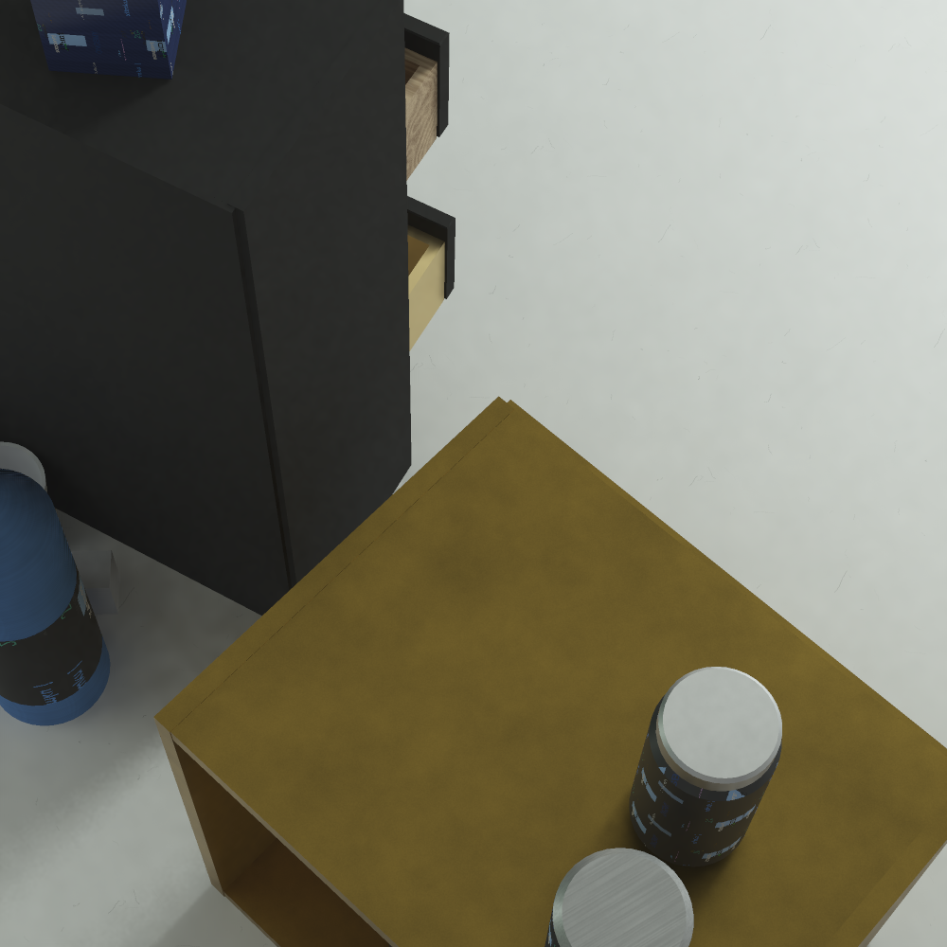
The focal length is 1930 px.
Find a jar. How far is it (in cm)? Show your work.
Pixel: (705, 765)
Edge pixels: (645, 740), (763, 792)
Span in pixels = sqrt((763 - 645)^2 + (792 - 740)^2) = 129 px
Physical span: about 6.3 cm
Depth = focal length * physical span / span in pixels = 1930 * 6.3 / 129 = 94.3 cm
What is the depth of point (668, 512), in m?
1.499
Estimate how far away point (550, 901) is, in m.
1.023
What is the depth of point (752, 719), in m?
0.931
